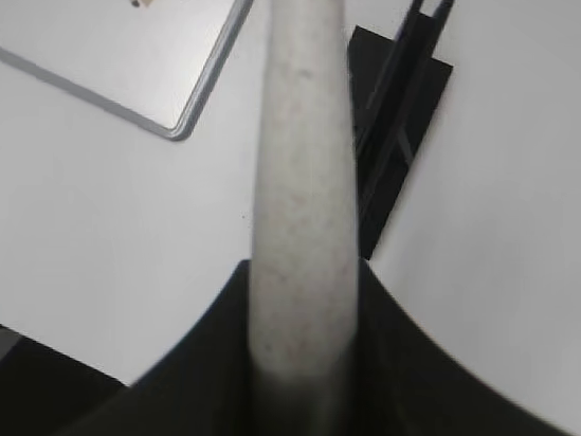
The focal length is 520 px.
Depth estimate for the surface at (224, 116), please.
About 39.6 centimeters
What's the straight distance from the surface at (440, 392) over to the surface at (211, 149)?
About 34.6 centimeters
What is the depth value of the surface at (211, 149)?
About 39.8 centimeters
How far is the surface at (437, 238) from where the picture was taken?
About 38.9 centimeters
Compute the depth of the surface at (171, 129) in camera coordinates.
About 39.3 centimeters
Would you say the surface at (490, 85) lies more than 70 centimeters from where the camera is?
No
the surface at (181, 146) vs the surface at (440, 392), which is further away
The surface at (181, 146)
